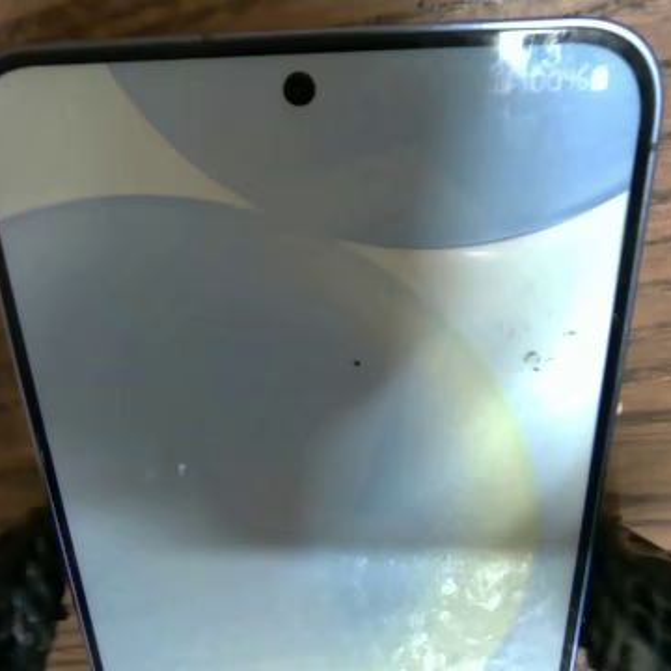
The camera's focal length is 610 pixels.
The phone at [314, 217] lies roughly 5.4 centimetres from the fingertips.
